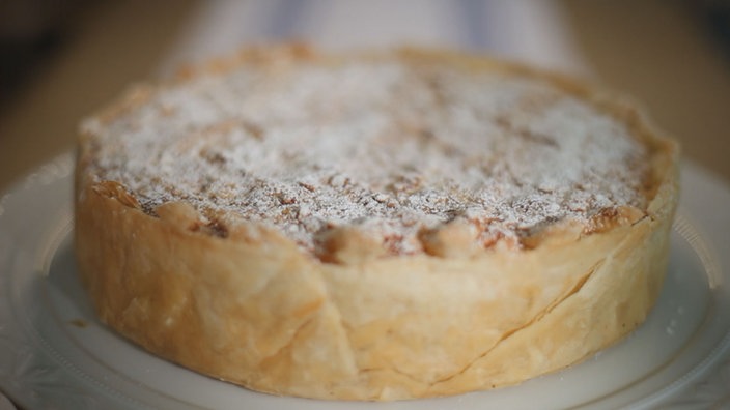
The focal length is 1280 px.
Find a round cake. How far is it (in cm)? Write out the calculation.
Pixel: (373, 220)
Opposite edges: (79, 220), (668, 224)
Size in the image = sqrt((668 - 79)**2 + (224 - 220)**2) = 589 px
Physical size ~ 22.5 cm
Distance = focal length * physical size / size in the image = 1280 * 22.5 / 589 = 48.9 cm
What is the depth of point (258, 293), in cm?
45.3
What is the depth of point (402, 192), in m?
0.51
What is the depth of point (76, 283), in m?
0.53
